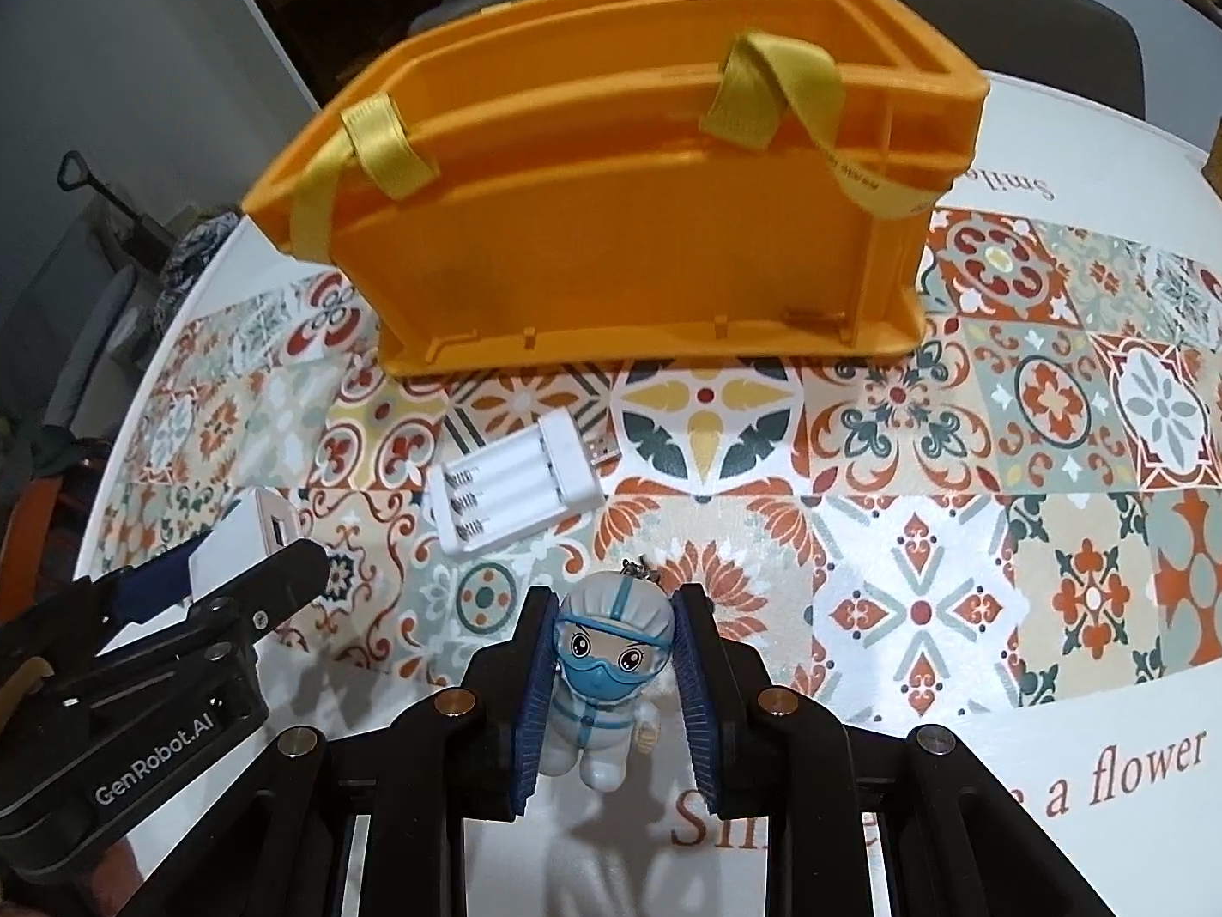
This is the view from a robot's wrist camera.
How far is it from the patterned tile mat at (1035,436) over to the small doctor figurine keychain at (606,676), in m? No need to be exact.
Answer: Approximately 0.23 metres
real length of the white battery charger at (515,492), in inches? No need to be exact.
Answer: Approximately 3 inches
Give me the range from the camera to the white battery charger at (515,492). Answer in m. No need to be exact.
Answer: Approximately 0.24 metres
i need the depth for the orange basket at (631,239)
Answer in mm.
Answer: Approximately 192 millimetres
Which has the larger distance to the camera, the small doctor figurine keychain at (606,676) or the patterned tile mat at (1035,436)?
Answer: The patterned tile mat
